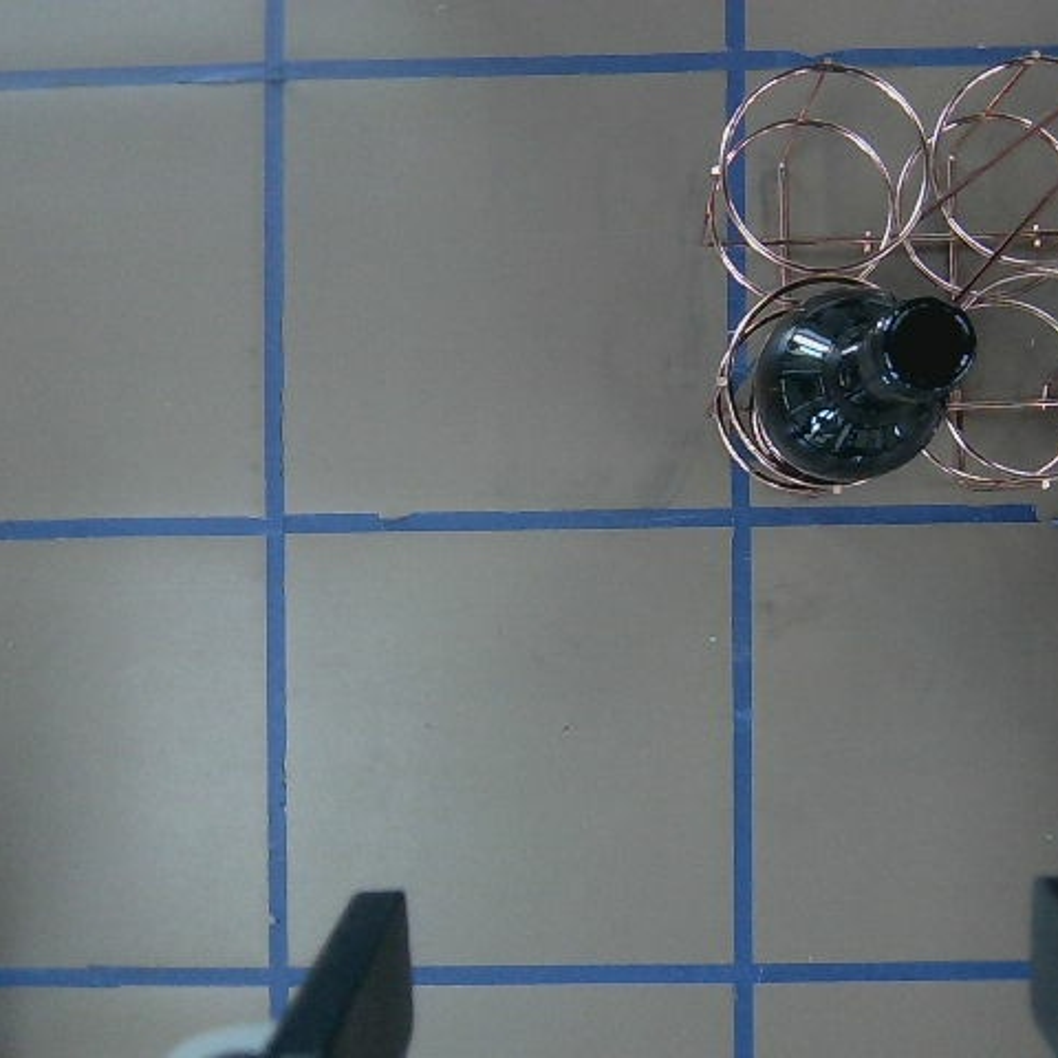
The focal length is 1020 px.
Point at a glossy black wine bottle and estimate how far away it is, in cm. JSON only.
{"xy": [860, 364], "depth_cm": 30.2}
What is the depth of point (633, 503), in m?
0.534
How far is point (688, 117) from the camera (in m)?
0.533
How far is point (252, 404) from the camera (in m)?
0.535
